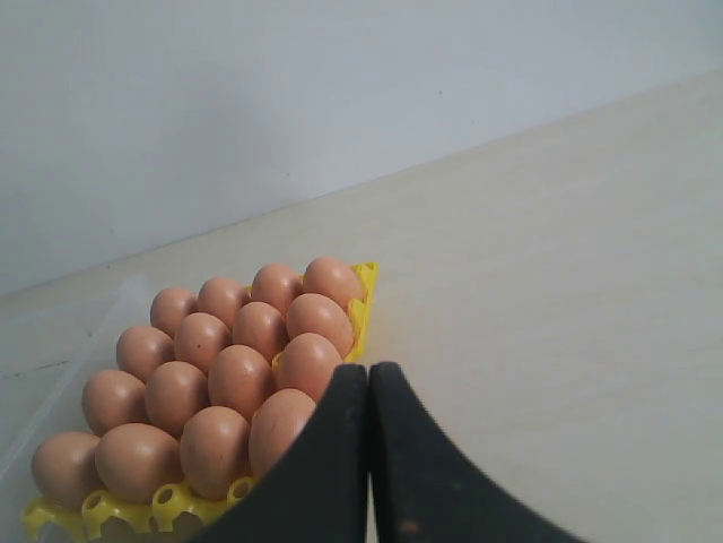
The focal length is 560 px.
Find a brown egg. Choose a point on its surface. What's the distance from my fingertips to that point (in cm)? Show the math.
Where the fingertips would meet: at (367, 406), depth ≈ 12.0 cm
Brown egg: at (63, 460), depth ≈ 33.4 cm
Forward = object depth − fingertip depth = 33.4 − 12.0 = 21.4 cm
Right of the fingertips ≈ -17.7 cm
Down from the fingertips ≈ 9.2 cm
Distance = √(forward² + right² + down²) = √(21.4² + (-17.7)² + 9.2²) = 29.3 cm
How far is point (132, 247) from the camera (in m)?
0.749
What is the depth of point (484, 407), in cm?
34.9
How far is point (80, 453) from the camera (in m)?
0.338
